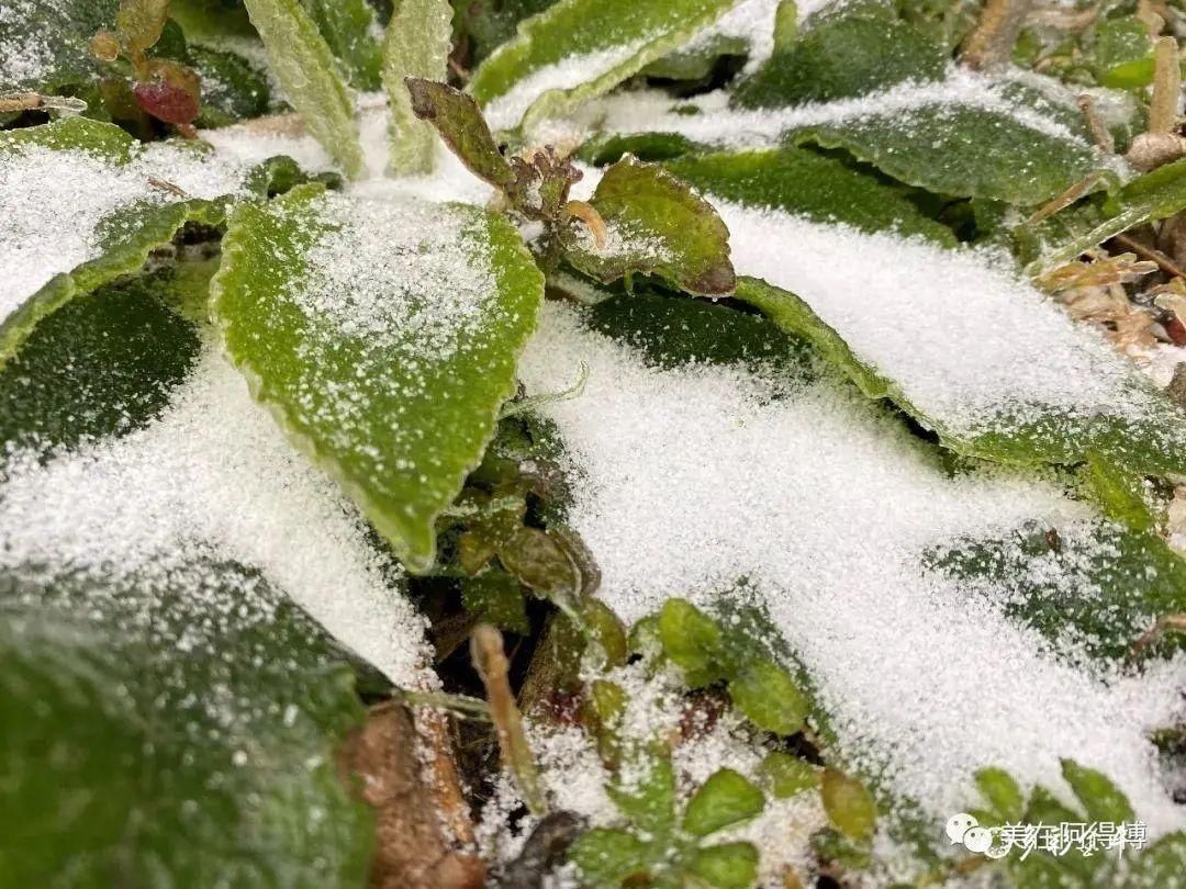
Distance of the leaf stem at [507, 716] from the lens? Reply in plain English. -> The distance from the camera to the leaf stem at [507, 716] is 183 millimeters.
